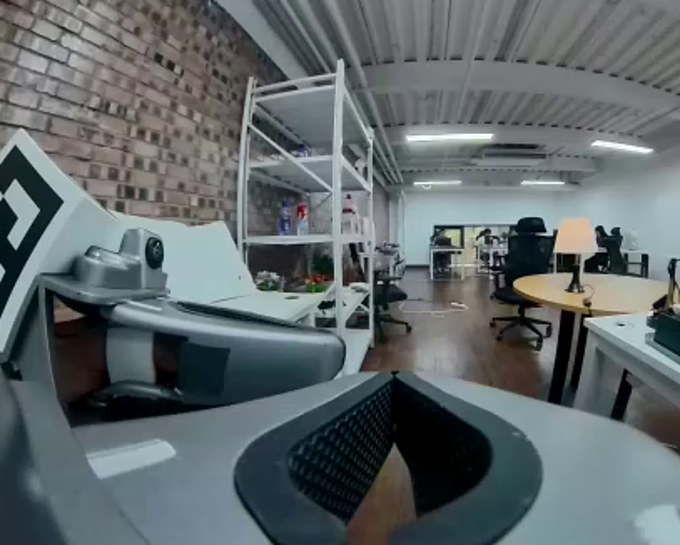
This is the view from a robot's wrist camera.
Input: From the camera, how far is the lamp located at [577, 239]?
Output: 81 cm
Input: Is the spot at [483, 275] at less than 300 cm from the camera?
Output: No
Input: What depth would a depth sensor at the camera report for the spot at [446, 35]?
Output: 165 cm
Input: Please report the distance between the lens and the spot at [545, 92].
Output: 178 cm
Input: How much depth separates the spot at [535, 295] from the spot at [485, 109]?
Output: 200 cm
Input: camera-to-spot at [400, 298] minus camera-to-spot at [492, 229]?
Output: -252 cm
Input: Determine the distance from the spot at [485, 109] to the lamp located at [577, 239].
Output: 337 cm
